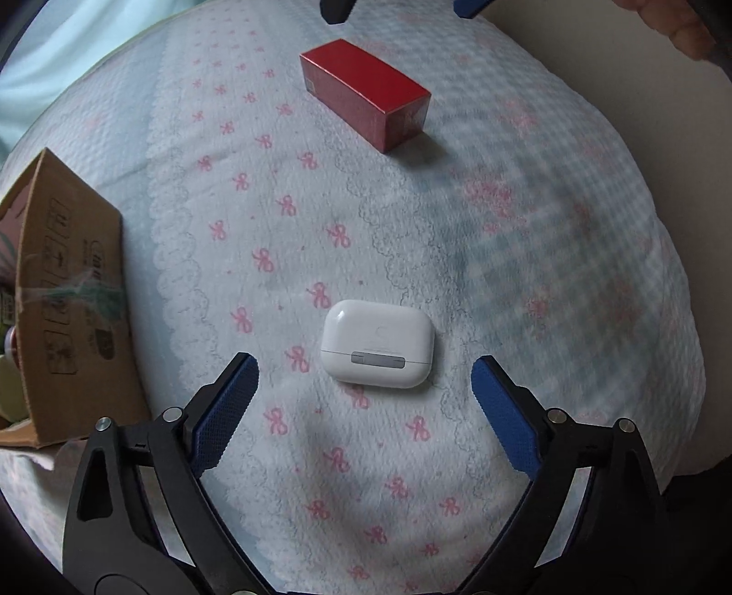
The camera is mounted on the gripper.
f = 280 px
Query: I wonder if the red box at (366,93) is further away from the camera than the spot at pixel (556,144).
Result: no
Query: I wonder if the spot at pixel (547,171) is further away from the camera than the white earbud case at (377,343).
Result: yes
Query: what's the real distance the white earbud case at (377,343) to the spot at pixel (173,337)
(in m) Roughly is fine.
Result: 0.12 m
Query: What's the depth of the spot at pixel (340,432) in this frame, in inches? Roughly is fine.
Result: 5 in
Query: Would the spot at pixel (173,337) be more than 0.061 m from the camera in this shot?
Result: yes
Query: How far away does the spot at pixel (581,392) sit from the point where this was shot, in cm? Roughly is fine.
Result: 14 cm
